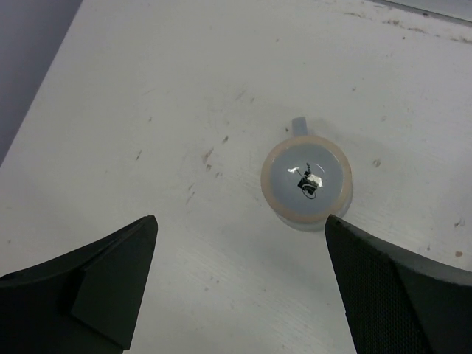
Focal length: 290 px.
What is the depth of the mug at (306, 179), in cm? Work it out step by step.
Actual size ≈ 6.7 cm
Endpoints: (277, 215), (336, 146)
Apparent size = √((336 - 277)² + (215 - 146)²) = 91 px
Distance from the camera = focal length · actual size / apparent size = 290 · 6.7 / 91 = 21.4 cm
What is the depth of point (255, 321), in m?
0.303
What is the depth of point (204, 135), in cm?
34.5
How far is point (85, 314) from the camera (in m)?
0.083
